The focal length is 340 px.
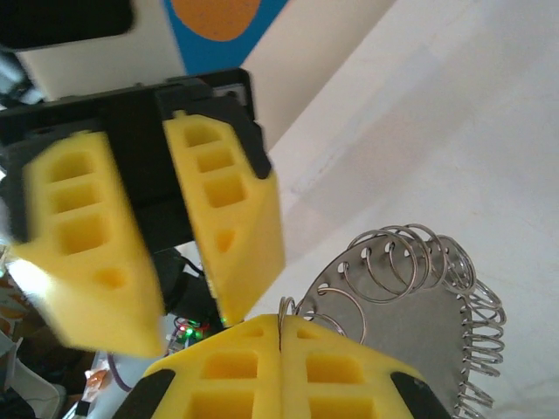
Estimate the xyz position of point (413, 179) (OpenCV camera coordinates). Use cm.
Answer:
(13.3, -2.9, 33.5)

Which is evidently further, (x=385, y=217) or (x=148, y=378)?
(x=385, y=217)

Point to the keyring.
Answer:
(410, 340)

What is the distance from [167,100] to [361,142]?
0.357 metres

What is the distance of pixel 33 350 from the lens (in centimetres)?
263.5

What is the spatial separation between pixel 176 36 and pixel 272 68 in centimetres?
17.8

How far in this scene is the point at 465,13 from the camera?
40.2 cm

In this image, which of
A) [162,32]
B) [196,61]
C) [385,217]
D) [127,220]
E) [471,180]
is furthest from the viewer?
[196,61]

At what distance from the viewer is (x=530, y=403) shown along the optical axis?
185 mm

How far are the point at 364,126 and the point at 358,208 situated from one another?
0.133 meters

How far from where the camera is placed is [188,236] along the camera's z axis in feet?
0.482

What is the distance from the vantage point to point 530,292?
21.0 centimetres

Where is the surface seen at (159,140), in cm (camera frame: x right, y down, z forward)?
(-4.4, -2.6, 12.9)

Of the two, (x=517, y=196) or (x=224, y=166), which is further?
(x=517, y=196)

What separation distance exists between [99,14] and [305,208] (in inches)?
14.69

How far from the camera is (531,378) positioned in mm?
190

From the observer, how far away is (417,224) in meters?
0.295

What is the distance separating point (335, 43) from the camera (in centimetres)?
64.2
